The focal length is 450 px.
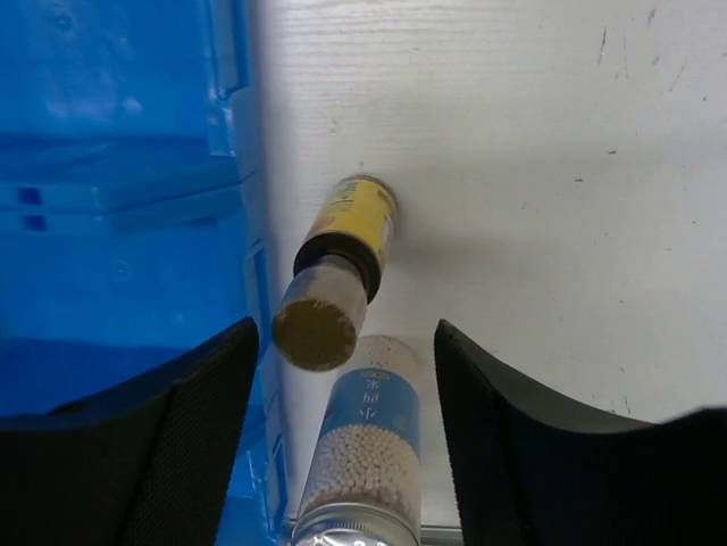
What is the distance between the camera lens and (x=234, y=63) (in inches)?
8.44

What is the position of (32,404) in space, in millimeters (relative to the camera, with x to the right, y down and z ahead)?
(-217, 81, 287)

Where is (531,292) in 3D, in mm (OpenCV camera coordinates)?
(109, 9, 288)

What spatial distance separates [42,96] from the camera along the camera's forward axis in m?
0.264

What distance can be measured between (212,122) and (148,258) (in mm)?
134

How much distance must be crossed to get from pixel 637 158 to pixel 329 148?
0.576ft

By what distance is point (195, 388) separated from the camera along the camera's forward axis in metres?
0.097

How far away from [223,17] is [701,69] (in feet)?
0.790

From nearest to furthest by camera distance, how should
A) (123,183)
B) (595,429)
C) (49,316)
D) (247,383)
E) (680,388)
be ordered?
(595,429), (247,383), (123,183), (680,388), (49,316)

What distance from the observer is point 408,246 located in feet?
0.929

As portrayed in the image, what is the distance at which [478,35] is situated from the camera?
23.2 cm

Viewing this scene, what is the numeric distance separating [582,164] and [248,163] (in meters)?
0.188

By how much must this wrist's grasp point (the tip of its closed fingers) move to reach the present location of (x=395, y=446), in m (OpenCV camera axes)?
(0.022, 0.067, 0.074)

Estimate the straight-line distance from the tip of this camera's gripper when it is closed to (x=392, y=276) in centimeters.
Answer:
14.7

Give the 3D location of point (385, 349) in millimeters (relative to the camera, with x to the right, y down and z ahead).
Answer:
(15, 47, 302)

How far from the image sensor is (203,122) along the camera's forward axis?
0.262m

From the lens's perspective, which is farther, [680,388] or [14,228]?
[680,388]

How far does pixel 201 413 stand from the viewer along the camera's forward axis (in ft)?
0.330

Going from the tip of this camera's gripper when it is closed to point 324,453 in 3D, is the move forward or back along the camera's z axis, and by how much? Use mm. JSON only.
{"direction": "forward", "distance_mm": 75}

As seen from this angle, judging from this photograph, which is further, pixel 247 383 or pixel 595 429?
pixel 247 383

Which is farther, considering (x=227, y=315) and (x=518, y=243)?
(x=227, y=315)

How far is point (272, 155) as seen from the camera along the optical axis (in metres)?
0.268

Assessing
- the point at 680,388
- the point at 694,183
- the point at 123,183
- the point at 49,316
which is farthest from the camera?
the point at 49,316

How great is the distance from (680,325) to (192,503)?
31.0 cm

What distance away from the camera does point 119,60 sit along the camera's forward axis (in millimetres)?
252

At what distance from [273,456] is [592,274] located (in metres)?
0.247

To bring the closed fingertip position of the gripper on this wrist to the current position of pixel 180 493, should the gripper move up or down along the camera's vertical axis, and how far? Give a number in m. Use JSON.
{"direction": "down", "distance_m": 0.027}
